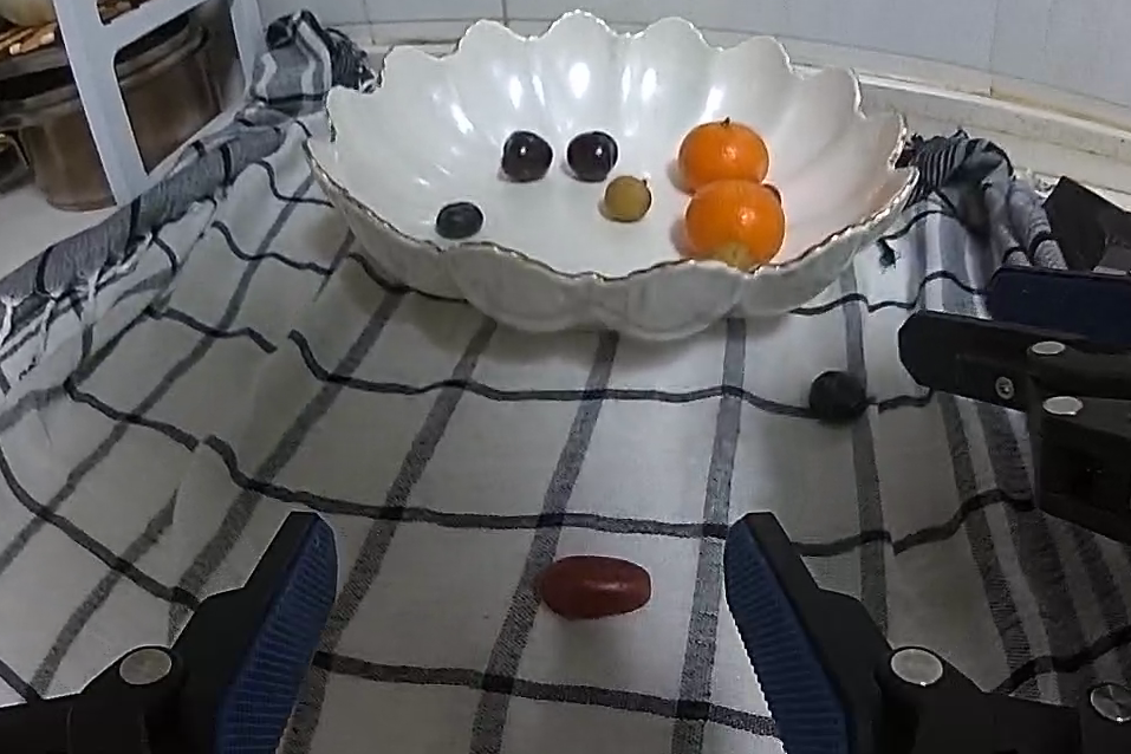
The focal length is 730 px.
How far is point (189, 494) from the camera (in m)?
0.229
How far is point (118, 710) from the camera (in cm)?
6.4
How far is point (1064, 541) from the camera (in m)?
0.190
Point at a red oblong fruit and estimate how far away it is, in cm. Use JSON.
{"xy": [586, 586], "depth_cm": 20.2}
